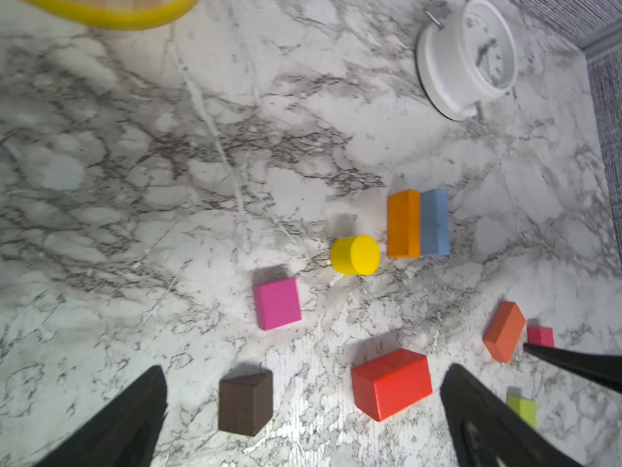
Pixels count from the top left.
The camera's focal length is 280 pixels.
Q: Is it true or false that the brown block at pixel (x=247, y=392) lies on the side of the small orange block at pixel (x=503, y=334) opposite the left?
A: False.
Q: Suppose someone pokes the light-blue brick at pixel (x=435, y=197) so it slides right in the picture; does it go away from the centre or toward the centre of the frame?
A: Away from the centre.
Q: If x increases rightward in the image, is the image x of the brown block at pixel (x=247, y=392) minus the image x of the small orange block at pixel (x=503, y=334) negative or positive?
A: Negative.
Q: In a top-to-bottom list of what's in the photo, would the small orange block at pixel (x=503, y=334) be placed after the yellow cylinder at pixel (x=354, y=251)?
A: Yes.
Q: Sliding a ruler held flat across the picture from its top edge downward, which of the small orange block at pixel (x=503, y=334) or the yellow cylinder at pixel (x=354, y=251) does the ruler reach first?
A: The yellow cylinder.
